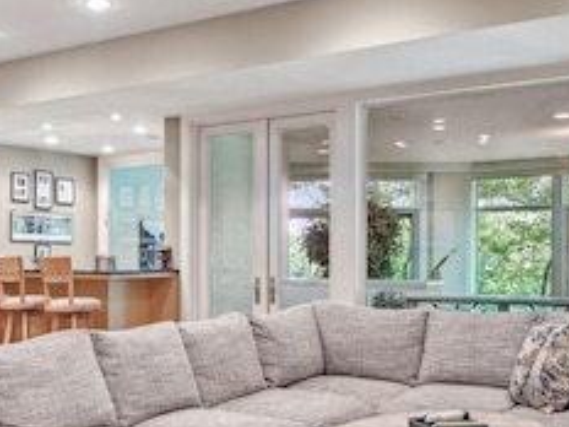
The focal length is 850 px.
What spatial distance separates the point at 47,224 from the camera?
35.0ft

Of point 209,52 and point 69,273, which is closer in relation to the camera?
point 209,52

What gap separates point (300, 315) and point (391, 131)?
8.21 ft

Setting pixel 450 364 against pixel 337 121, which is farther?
pixel 337 121

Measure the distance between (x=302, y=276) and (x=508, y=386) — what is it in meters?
3.00

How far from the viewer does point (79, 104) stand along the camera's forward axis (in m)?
7.02

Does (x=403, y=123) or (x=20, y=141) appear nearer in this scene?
(x=403, y=123)

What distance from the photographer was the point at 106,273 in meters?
7.41

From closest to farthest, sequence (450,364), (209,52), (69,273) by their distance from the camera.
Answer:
(450,364) < (209,52) < (69,273)

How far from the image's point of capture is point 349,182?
6.89m

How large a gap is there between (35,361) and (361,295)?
3996 mm

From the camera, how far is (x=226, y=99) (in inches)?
273

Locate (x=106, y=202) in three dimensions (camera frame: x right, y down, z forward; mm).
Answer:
(-2479, -152, 11648)

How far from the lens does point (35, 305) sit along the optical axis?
24.3 feet

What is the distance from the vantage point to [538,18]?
478cm

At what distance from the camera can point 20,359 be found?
3131mm

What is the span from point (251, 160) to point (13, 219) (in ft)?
13.1

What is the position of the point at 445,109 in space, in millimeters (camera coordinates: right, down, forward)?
(1184, -777, 6757)

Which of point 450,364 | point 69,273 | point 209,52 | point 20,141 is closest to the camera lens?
point 450,364

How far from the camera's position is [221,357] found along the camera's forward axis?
13.7 ft

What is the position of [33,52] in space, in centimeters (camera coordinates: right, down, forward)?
(-205, -131, 682)

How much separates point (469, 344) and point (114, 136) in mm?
5814

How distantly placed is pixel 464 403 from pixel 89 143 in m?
7.04
